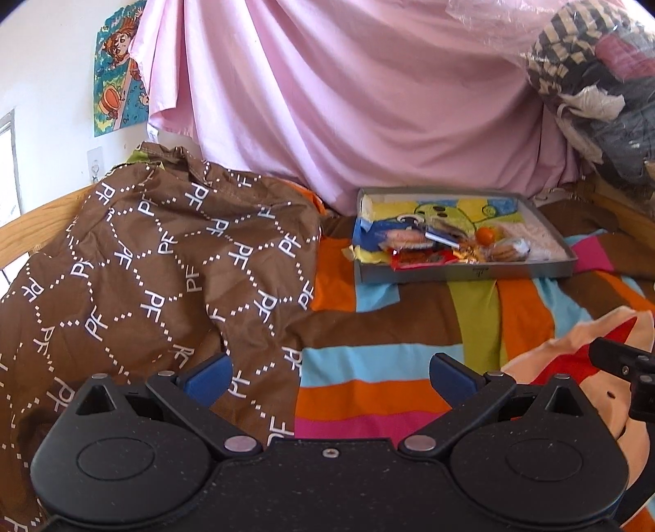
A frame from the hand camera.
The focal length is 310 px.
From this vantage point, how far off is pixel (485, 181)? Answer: Maybe 553 millimeters.
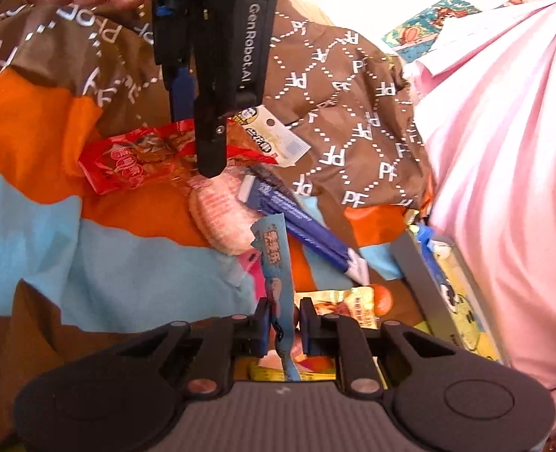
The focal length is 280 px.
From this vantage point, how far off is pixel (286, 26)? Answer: Maybe 337 millimeters.
